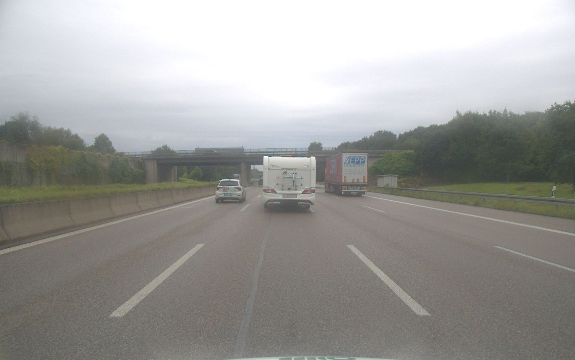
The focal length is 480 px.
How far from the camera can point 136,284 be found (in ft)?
22.6

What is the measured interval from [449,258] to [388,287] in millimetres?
3316

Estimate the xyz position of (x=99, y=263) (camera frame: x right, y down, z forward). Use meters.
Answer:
(-3.37, 1.45, 8.48)

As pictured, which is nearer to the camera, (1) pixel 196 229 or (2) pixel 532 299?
(2) pixel 532 299

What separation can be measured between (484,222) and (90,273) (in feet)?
48.3

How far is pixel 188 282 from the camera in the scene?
7130mm

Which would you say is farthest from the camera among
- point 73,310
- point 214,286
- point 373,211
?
point 373,211

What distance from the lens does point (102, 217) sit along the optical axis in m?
16.7

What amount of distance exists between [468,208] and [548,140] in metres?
17.0

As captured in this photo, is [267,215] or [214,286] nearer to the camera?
[214,286]

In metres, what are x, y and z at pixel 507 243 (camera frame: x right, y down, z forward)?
(5.35, 1.57, 12.03)

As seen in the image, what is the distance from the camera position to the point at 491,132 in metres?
66.9

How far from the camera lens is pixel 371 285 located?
7086 mm

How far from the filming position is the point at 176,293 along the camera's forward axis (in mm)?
6464

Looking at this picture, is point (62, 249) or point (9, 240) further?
point (9, 240)

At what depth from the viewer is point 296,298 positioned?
6270mm

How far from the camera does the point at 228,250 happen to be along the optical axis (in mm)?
10367

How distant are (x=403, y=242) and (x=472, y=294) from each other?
5287mm

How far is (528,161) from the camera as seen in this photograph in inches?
2603

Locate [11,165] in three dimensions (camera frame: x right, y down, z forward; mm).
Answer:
(-33313, -1276, 57420)

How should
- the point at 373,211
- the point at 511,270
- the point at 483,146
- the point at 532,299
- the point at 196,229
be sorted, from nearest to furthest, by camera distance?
the point at 532,299
the point at 511,270
the point at 196,229
the point at 373,211
the point at 483,146

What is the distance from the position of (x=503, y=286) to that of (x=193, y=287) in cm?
453

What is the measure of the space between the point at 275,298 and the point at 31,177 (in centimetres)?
6579
